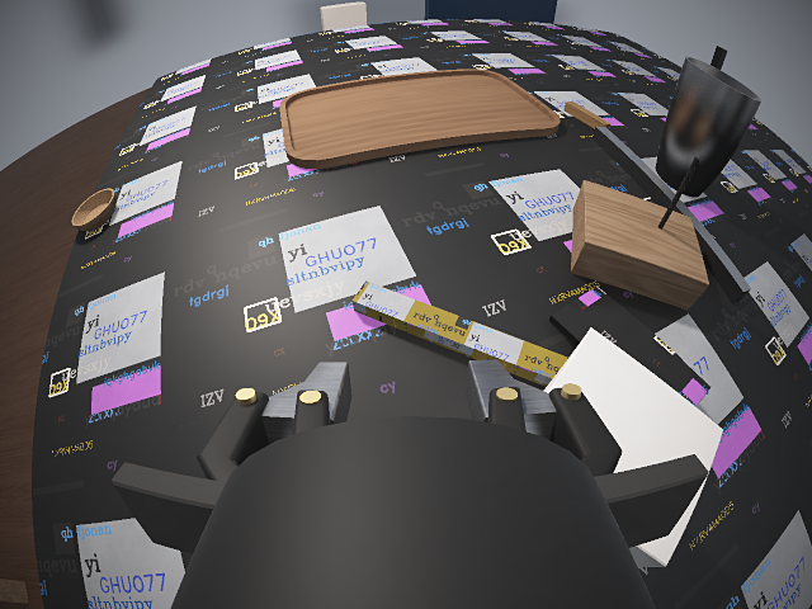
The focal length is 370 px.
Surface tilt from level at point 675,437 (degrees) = 0
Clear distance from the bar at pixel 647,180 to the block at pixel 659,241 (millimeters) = 20
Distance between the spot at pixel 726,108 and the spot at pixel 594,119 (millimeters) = 182
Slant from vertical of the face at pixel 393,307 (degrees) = 90
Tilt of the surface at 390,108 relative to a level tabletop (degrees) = 0
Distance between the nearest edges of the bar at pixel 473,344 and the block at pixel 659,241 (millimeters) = 77
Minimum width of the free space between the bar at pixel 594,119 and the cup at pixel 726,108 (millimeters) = 72
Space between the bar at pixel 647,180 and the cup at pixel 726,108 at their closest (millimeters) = 28
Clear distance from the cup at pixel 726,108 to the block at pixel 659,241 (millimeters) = 95
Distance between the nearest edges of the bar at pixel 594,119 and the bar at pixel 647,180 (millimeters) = 17
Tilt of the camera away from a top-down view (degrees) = 36
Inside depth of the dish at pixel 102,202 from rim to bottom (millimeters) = 13
